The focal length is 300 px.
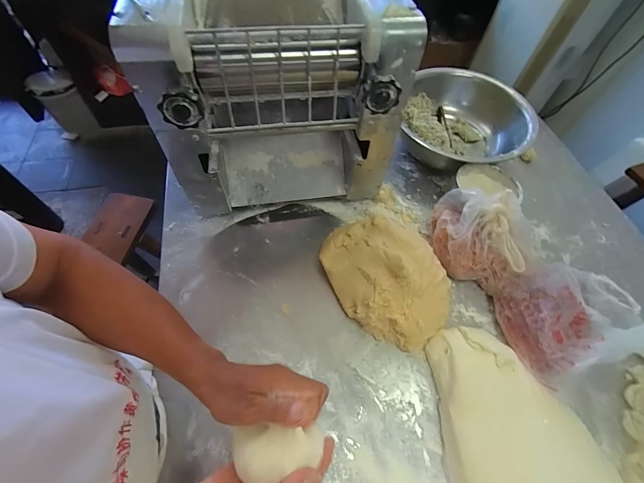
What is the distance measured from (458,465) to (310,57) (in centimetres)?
68.9

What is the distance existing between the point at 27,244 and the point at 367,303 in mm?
477

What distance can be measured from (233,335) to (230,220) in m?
0.282

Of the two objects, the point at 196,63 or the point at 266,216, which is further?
the point at 266,216

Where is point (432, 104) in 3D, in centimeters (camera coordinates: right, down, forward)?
(36.2, -44.8, 97.9)

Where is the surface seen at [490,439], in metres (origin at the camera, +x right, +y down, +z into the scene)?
(0.261, 0.307, 0.465)

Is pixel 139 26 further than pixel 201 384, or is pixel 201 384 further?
pixel 139 26

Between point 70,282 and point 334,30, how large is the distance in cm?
48.5

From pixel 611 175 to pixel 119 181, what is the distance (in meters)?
2.803

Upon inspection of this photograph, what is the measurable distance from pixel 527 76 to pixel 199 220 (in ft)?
6.599

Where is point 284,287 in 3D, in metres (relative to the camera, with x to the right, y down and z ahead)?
(-0.081, 0.098, 0.637)

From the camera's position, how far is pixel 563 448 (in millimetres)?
456

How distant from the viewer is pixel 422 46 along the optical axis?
0.459 meters

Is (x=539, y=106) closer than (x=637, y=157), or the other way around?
(x=637, y=157)

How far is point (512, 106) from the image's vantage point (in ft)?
2.957

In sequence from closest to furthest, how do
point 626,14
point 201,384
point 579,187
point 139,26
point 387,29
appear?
1. point 201,384
2. point 139,26
3. point 387,29
4. point 579,187
5. point 626,14

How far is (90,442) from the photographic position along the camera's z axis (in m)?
0.247

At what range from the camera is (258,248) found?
690 millimetres

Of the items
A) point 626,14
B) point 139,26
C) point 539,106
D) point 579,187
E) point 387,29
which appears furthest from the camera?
point 539,106

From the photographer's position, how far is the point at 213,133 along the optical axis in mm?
532

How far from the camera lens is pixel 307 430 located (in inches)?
12.17

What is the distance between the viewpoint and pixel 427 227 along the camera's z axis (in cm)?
75.2

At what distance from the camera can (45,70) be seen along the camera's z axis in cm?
181.0
